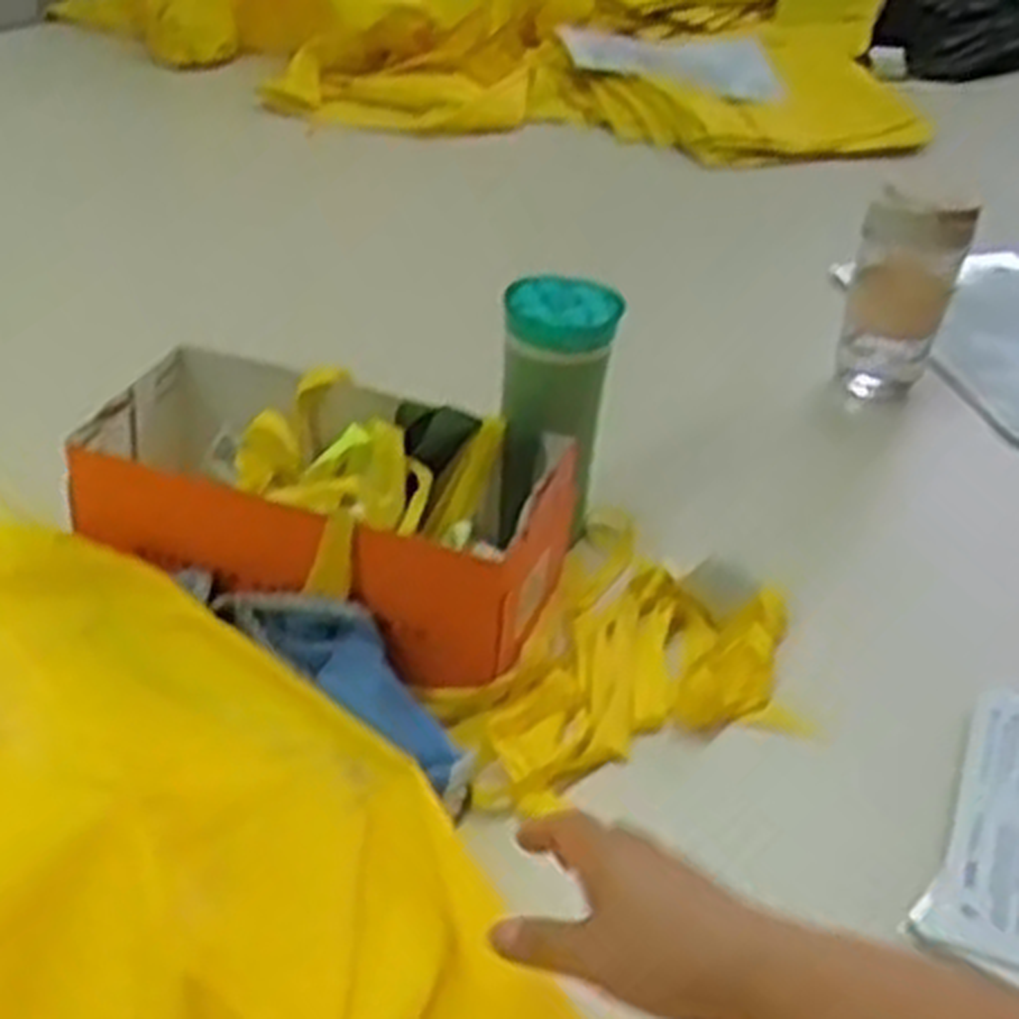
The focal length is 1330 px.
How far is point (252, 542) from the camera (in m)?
0.840
